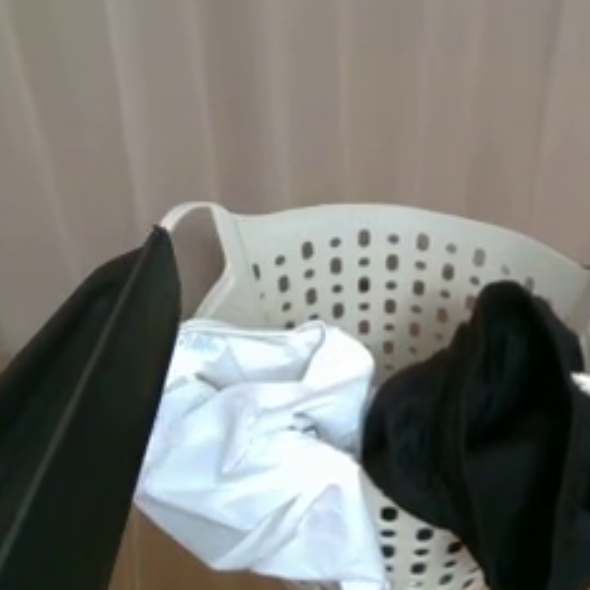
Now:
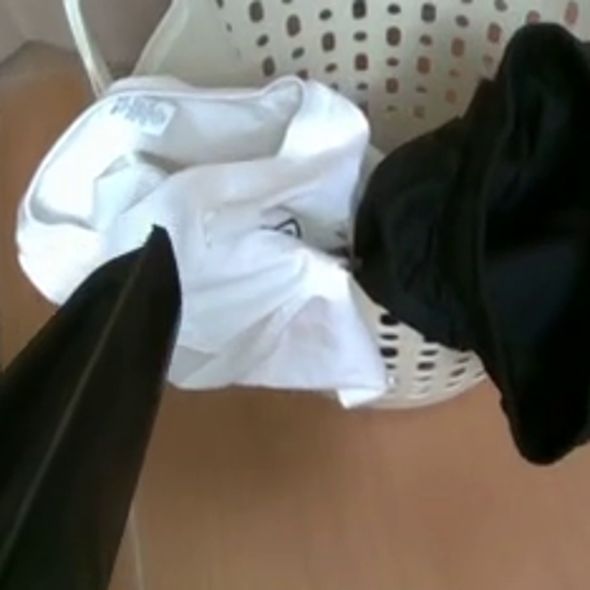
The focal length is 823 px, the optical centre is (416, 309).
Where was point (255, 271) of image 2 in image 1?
[284, 461]
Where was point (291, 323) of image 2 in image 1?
[309, 510]
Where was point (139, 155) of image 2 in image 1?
[197, 375]
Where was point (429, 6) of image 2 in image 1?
[419, 282]
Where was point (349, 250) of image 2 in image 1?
[358, 454]
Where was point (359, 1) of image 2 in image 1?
[364, 278]
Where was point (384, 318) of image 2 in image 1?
[385, 512]
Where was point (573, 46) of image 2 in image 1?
[526, 297]
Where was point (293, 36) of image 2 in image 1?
[311, 304]
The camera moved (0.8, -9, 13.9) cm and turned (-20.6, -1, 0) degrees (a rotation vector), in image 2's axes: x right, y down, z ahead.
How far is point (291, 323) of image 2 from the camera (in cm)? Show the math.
Match in image 1: (309, 510)
Lens distortion: small
With the camera's turn undone = (309, 510) rotated by (20.6, 1, 0) degrees = (326, 210)
Disparity in y = 210 - 323 = -113 px
Pixels from centre = 210 - 309 = -99 px
Depth = (focal length * move down - pixels from centre * move ahead) / disparity = (823 * (-9) - (-99) * 13.9) / (-113) = (-7407 - (-1376.1)) / (-113) = -6030.9 / (-113) = 53.4 cm
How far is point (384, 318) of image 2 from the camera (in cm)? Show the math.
Match in image 1: (385, 512)
Lens distortion: small
With the camera's turn undone = (385, 512) rotated by (20.6, 1, 0) degrees = (400, 212)
Disparity in y = 212 - 318 = -106 px
Pixels from centre = 212 - 309 = -97 px
Depth = (focal length * move down - pixels from centre * move ahead) / disparity = (823 * (-9) - (-97) * 13.9) / (-106) = (-7407 - (-1348.3)) / (-106) = -6058.7 / (-106) = 57.2 cm
